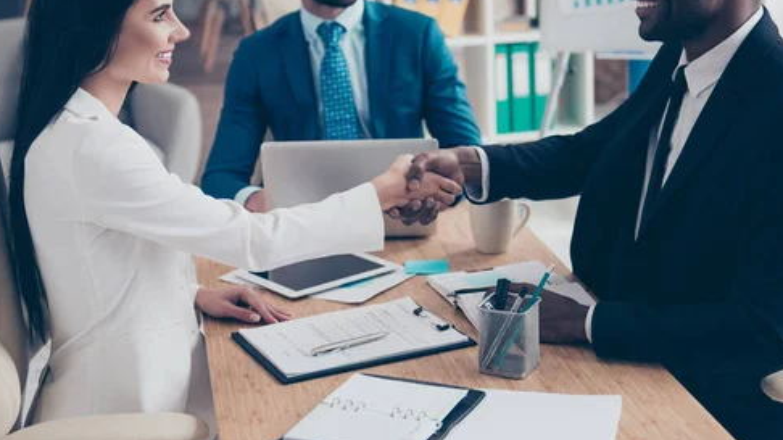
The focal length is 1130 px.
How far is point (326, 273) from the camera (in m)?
1.950
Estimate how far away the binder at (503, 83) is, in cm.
491.4
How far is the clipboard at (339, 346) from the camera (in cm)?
158.8
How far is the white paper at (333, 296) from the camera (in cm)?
188.2
